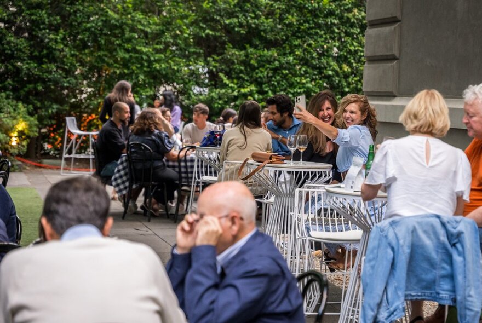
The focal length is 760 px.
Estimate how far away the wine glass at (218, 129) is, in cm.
985.2
